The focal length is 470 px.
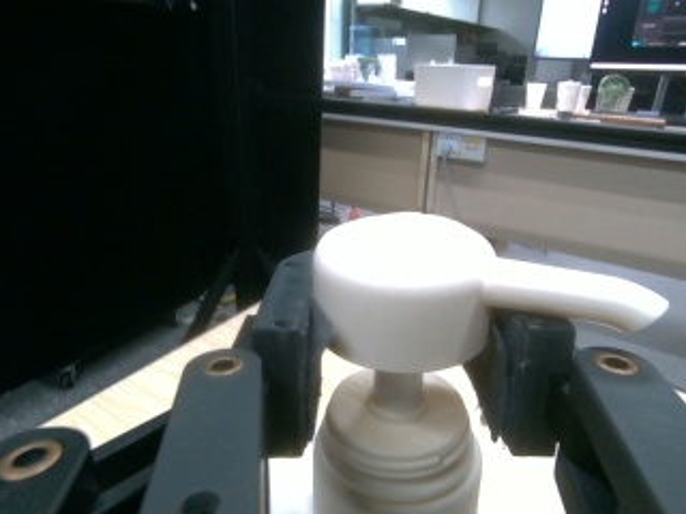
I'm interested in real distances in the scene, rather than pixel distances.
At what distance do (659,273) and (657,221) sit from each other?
15.8 cm

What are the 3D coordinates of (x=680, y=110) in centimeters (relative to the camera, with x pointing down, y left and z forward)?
(-52.9, -121.5, 164.3)

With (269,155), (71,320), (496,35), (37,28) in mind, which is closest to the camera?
(37,28)

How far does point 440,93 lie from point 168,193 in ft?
3.14

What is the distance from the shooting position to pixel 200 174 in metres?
1.41

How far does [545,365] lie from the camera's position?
0.08 m

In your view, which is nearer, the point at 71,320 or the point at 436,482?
the point at 436,482

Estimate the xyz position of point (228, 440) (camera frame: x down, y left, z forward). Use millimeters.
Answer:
(22, 14, 56)

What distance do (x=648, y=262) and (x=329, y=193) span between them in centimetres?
120.0

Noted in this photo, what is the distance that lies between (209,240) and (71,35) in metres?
0.67

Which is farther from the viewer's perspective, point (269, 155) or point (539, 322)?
point (269, 155)

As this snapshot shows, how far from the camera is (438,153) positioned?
1.65 metres

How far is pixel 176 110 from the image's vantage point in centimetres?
127.9

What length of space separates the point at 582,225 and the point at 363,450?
154.5 centimetres

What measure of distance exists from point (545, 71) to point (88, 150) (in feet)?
13.11

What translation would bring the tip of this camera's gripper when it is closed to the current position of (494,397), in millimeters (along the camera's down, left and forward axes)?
(17, -17, -28)

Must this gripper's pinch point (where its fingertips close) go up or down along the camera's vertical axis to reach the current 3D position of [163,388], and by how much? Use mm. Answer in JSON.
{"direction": "down", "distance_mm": 111}

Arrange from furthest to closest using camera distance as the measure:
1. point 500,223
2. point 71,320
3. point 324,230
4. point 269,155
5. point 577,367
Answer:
point 324,230, point 500,223, point 269,155, point 71,320, point 577,367

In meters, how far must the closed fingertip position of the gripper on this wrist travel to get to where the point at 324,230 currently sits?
2.48

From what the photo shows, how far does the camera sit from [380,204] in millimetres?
1866

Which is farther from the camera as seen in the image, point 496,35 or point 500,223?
point 496,35

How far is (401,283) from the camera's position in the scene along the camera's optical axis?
7.7cm

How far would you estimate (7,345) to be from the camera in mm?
1080

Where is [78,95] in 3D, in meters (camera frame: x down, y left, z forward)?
(-0.368, 0.601, 1.059)

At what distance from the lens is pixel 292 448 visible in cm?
7.9

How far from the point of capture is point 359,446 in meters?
0.09

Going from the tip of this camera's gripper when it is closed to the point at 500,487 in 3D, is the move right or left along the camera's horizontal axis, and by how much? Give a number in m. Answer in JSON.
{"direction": "right", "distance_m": 0.102}
